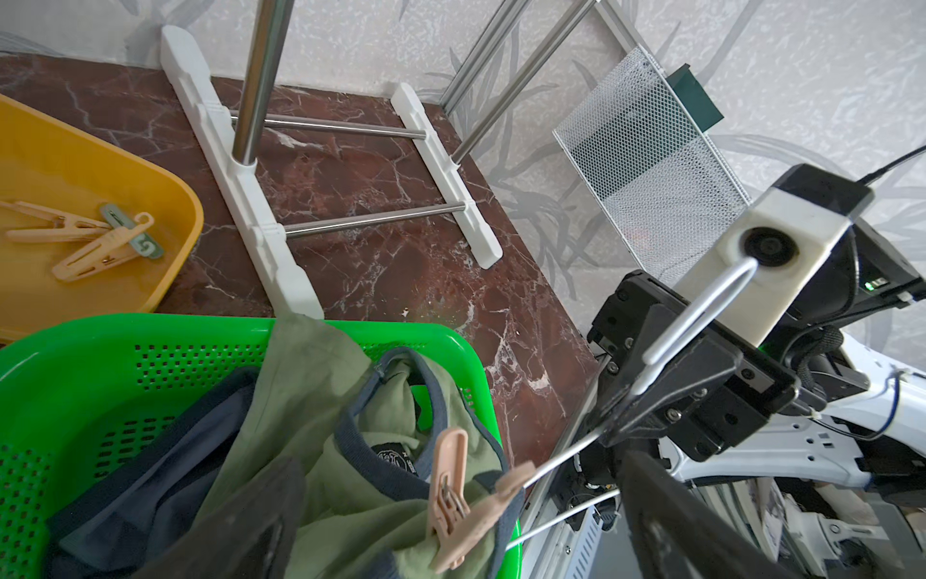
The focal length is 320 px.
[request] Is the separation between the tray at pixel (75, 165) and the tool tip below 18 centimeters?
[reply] nope
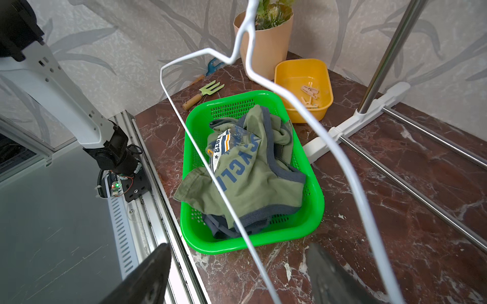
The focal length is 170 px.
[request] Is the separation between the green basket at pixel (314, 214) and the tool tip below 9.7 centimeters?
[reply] nope
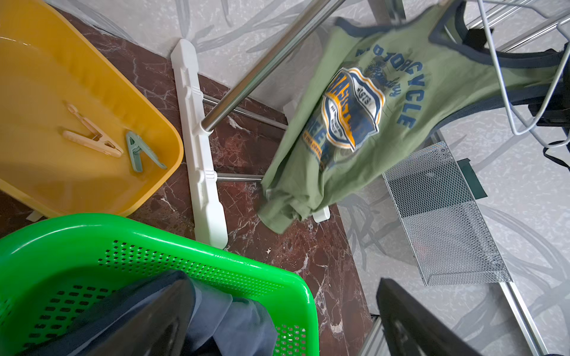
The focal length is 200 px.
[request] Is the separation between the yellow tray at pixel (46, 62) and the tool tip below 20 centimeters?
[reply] nope
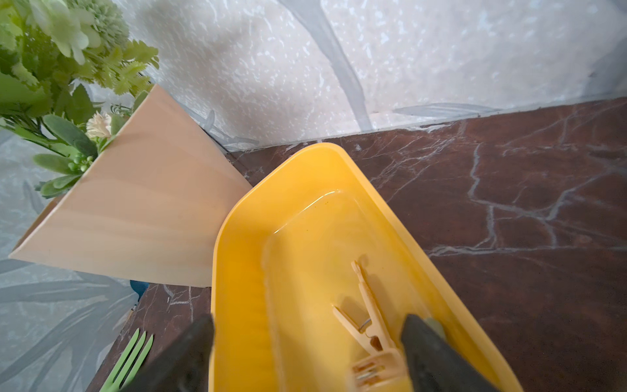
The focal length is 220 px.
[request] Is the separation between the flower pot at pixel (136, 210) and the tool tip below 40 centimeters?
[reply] yep
